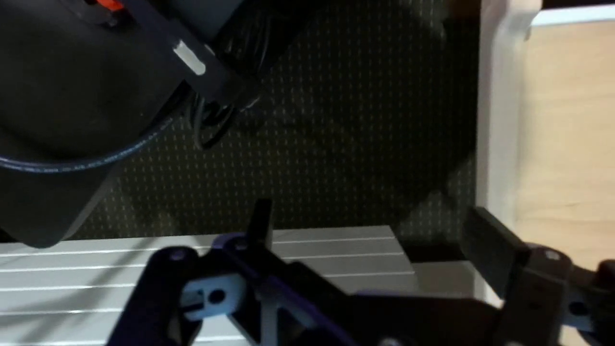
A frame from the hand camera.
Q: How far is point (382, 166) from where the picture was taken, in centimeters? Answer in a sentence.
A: It's 95.0 cm away.
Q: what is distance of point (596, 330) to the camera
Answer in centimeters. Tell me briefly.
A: About 11.5 cm.
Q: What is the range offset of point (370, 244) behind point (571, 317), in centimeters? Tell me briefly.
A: Something like 61.7 cm.
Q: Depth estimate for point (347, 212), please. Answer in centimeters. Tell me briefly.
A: Depth: 98.4 cm.
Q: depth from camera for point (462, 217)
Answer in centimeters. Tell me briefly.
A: Around 97.2 cm.
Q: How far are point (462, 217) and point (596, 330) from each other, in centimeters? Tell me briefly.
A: Roughly 92.0 cm.
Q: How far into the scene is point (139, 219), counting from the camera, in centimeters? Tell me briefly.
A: Depth: 102.3 cm.
